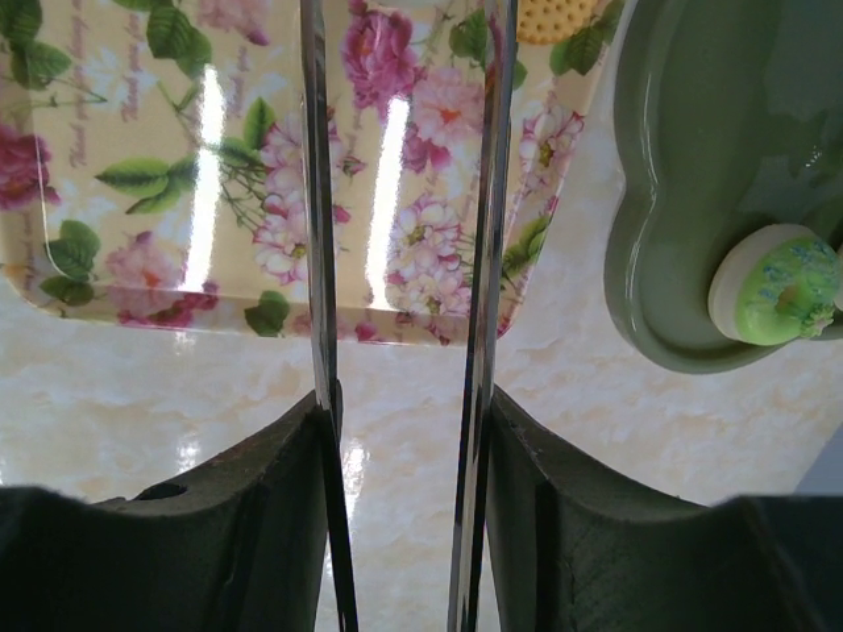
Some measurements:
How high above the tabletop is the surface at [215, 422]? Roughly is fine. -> Around 0.00 m
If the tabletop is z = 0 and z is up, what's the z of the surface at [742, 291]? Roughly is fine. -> Around 0.03 m
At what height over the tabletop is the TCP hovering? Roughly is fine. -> Around 0.10 m
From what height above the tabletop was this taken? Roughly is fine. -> Around 0.22 m
